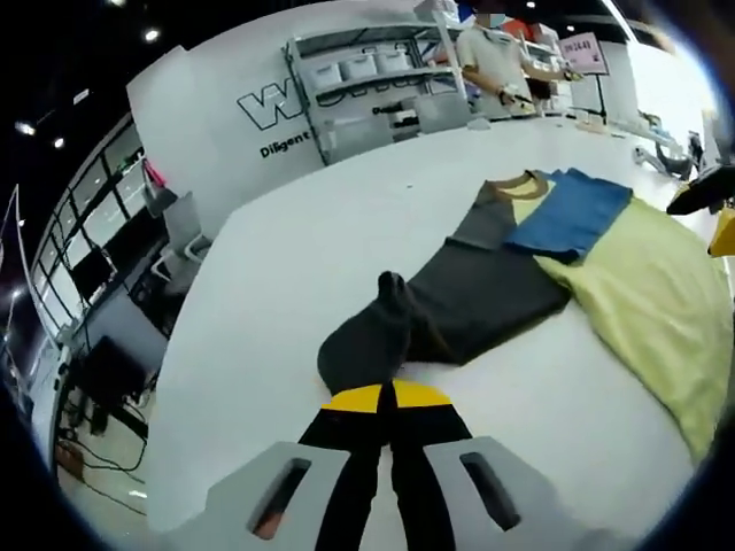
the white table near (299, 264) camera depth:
325 mm
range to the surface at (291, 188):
783 mm
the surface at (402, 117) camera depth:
2139 mm
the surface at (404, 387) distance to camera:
97 mm
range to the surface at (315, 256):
330 mm
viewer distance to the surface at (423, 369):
157 mm
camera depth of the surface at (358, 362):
159 mm
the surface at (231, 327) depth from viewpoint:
256 mm
